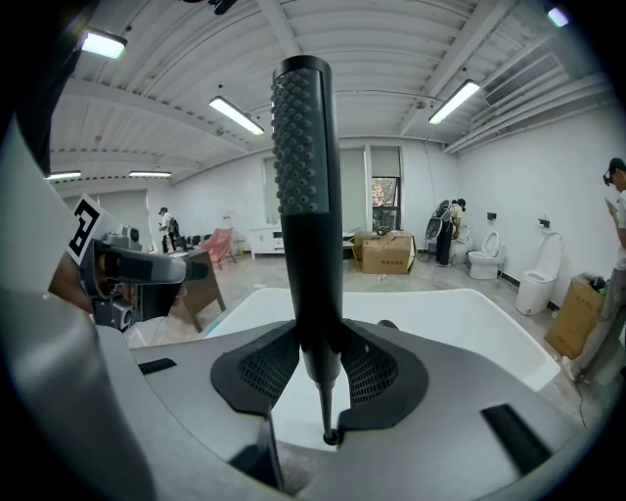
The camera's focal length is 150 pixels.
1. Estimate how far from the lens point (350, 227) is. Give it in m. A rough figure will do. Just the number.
3.6
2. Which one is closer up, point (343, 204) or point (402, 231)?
point (402, 231)
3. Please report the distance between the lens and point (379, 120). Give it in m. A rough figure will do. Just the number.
2.3
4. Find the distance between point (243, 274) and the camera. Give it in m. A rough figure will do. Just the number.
2.7
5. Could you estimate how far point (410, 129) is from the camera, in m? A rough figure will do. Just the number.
2.3
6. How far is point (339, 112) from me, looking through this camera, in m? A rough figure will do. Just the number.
2.1
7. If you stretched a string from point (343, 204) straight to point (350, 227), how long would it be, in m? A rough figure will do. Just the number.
0.6
